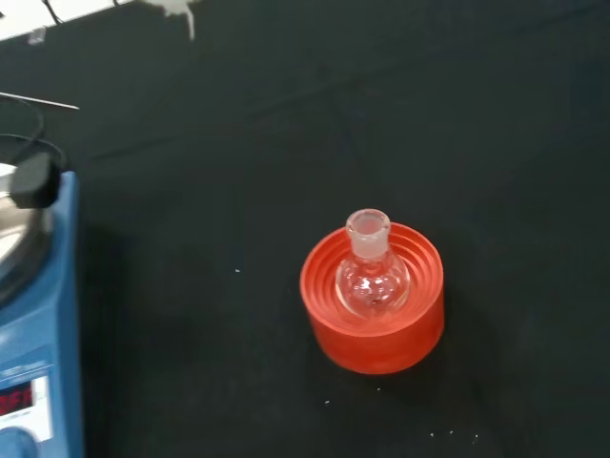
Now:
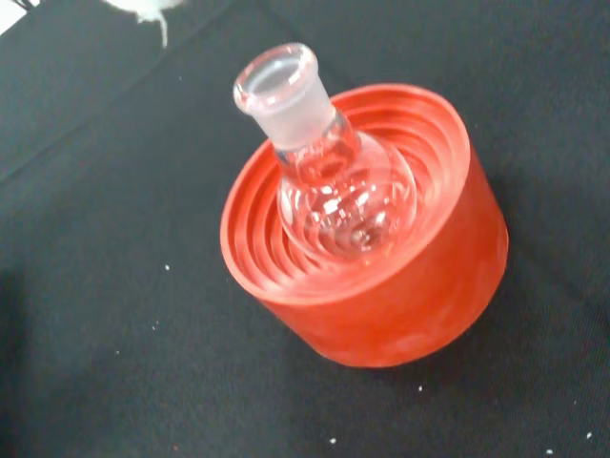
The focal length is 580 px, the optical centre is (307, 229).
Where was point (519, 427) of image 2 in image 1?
[421, 421]
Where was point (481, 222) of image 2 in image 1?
[435, 319]
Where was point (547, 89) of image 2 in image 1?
[489, 250]
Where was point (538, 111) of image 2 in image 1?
[480, 261]
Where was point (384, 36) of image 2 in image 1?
[409, 170]
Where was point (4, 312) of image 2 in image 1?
[109, 258]
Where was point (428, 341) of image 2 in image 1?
[390, 367]
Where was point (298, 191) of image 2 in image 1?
[352, 273]
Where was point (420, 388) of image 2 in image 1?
[378, 389]
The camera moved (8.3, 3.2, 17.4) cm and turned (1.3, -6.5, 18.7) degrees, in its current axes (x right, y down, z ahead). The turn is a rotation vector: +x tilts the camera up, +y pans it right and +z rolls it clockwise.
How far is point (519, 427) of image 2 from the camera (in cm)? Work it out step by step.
Match in image 1: (421, 421)
Lens distortion: small
Corrected for the turn = (421, 421) rotated by (-1.3, 6.5, -18.7) degrees = (552, 383)
Disparity in y = 383 − 427 = -44 px
Pixels from centre = 383 − 229 = 154 px
Depth = (focal length × move down − pixels from centre × move ahead) ÷ disparity = (580 × 3.2 − 154 × 17.4) ÷ (-44) = (1856 − 2679.6) ÷ (-44) = -823.6 ÷ (-44) = 18.7 cm
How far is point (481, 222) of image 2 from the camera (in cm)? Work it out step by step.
Match in image 1: (435, 319)
Lens distortion: small
Corrected for the turn = (435, 319) rotated by (-1.3, 6.5, -18.7) degrees = (531, 277)
Disparity in y = 277 − 222 = 55 px
Pixels from centre = 277 − 229 = 48 px
Depth = (focal length × move down − pixels from centre × move ahead) ÷ disparity = (580 × 3.2 − 48 × 17.4) ÷ 55 = (1856 − 835.2) ÷ 55 = 1020.8 ÷ 55 = 18.6 cm
